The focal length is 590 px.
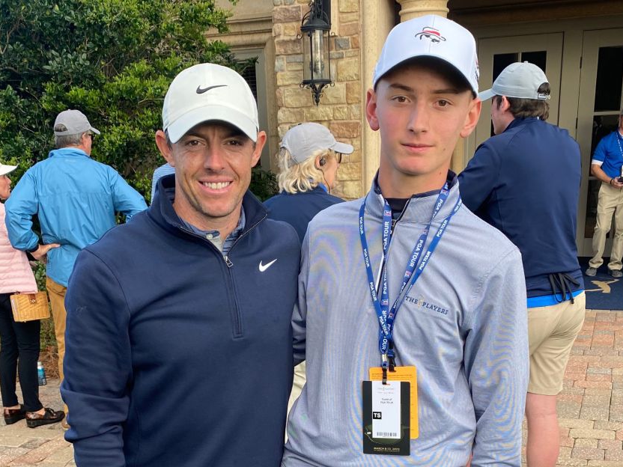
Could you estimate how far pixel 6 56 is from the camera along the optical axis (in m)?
6.10

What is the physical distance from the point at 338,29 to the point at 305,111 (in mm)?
913

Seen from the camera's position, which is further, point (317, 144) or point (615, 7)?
point (615, 7)

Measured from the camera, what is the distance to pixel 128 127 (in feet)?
19.6

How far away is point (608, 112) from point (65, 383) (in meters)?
7.97

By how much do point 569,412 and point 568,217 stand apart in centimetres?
192

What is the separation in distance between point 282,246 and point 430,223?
436 millimetres

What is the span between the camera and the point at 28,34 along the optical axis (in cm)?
616

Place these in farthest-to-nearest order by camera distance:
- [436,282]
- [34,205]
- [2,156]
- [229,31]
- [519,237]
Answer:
1. [229,31]
2. [2,156]
3. [34,205]
4. [519,237]
5. [436,282]

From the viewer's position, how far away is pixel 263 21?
7.03m

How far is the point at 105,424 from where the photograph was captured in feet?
4.69

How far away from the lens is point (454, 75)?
4.62 feet

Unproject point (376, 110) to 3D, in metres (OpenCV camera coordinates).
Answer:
(0.17, -0.32, 1.52)

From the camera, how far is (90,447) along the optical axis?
1.41m

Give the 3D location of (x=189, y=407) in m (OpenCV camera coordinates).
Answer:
(-0.31, 0.44, 1.48)

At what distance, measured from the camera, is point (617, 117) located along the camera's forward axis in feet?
25.3

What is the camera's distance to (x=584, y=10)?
7.40m

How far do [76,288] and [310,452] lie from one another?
27.9 inches

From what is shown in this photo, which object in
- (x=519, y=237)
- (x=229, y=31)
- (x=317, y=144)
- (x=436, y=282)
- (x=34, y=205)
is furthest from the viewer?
(x=229, y=31)

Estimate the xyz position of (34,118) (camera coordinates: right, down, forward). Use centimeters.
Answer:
(-299, -124, 629)

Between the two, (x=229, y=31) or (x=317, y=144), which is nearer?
(x=317, y=144)

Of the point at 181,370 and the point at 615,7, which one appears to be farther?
the point at 615,7

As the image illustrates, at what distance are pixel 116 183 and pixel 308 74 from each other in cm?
284
